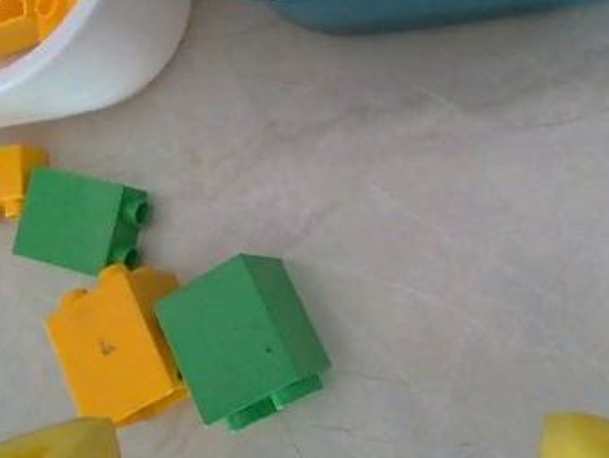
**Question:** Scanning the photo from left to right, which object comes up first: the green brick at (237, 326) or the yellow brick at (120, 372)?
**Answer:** the yellow brick

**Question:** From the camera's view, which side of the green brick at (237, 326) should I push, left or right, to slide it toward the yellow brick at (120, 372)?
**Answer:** right

